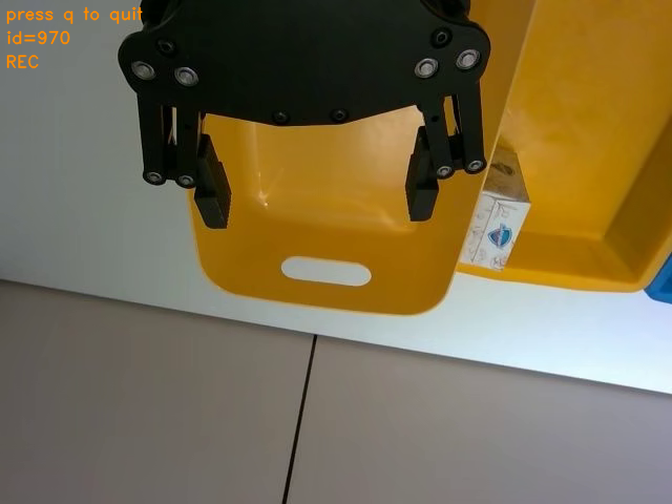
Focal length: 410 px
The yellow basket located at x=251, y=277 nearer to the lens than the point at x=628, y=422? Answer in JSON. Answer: {"result": true}
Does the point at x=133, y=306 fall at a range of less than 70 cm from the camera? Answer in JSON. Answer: {"result": true}
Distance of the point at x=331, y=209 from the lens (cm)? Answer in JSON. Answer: {"result_cm": 42.0}
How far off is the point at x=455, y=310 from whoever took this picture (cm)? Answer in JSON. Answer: {"result_cm": 47.7}
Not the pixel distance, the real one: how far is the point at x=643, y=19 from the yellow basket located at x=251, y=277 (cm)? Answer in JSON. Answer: {"result_cm": 35.5}
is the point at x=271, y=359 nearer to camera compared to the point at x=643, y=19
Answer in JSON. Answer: {"result": false}
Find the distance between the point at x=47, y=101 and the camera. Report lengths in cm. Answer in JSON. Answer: {"result_cm": 40.5}
